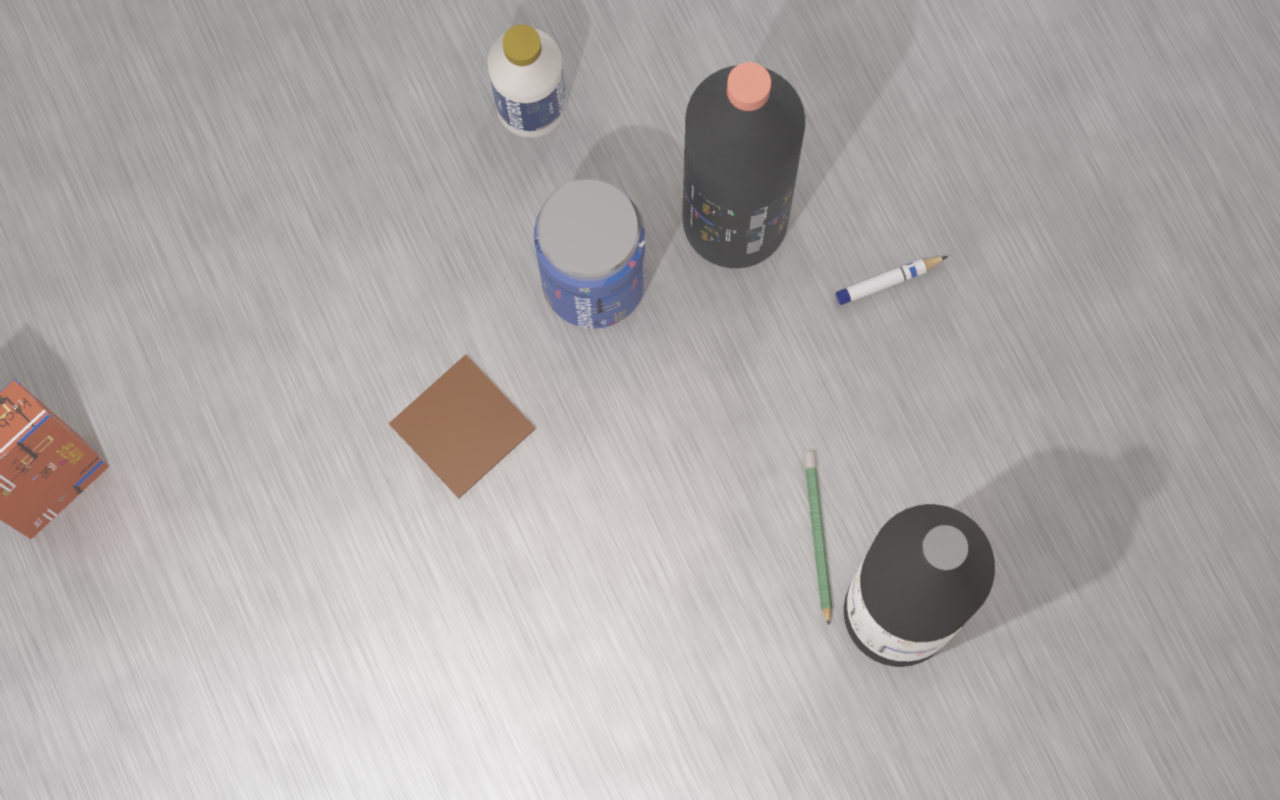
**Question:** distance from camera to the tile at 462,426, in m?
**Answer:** 1.88

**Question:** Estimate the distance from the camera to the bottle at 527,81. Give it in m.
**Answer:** 1.84

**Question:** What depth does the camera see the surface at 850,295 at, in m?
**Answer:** 1.89

